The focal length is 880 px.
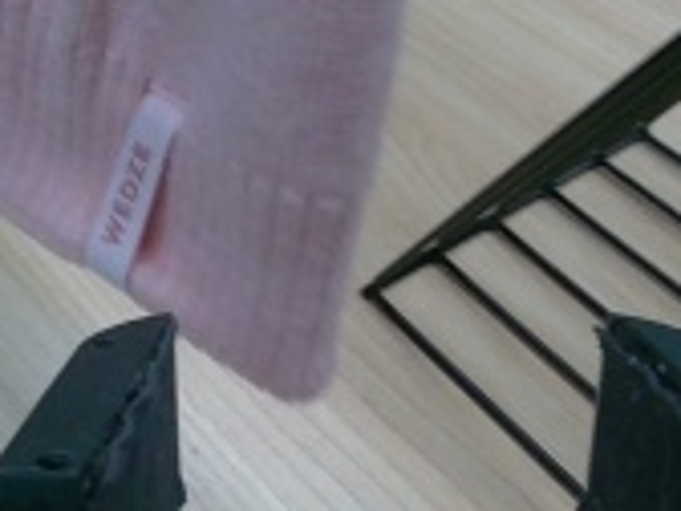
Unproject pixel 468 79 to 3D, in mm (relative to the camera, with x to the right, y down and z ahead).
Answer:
(59, -81, 419)

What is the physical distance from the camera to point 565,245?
1.145ft

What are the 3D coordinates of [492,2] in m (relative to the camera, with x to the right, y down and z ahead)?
(0.077, -0.129, 0.464)

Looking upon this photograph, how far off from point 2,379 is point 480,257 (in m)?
0.179

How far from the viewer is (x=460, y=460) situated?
0.279 metres

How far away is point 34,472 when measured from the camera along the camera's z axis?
0.219 feet

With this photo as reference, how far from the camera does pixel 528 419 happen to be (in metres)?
0.291

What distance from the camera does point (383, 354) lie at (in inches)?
12.07

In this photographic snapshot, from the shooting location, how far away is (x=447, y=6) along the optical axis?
1.510ft

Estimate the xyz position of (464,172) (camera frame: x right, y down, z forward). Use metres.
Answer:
(0.051, -0.034, 0.375)

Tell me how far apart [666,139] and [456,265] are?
0.131 m

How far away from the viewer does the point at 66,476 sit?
0.218 ft

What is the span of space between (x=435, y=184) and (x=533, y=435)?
4.82 inches

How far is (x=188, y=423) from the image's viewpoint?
0.929ft

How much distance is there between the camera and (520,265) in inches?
13.32

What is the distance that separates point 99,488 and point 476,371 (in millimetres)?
245
